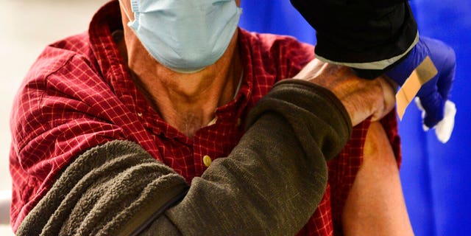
Query: I need to know: is the beige bandage nearer the camera than point (251, 5) is?
Result: Yep.
Query: Camera distance of the blue nitrile glove?
Result: 1.157 m.
Query: How big is the depth gap between point (452, 10) and point (165, 28)?
Result: 0.205 m.
Query: Can you tell how far point (360, 155) is from the camera?
Result: 1.165 m.
Query: How far is it from the blue nitrile glove @ (436, 84) over to the beige bandage @ (414, 85)?
Result: 0.063 m.
Query: What distance is there between point (360, 155) and point (251, 5)?
Result: 0.512 m.
Query: What is the direct line distance between point (165, 28) and point (452, 10)?
Result: 0.443 m.
